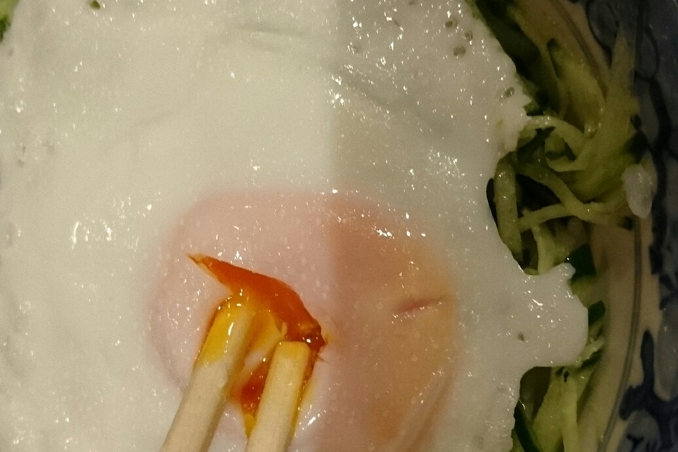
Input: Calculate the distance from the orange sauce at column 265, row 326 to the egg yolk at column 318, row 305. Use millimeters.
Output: Just about 8 mm.
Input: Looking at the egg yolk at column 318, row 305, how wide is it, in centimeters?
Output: Probably around 4.4 cm.
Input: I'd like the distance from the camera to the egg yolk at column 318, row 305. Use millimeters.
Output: The camera is 137 mm from the egg yolk at column 318, row 305.
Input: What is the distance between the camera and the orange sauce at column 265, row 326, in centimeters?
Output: Roughly 13.4 cm from the viewpoint.
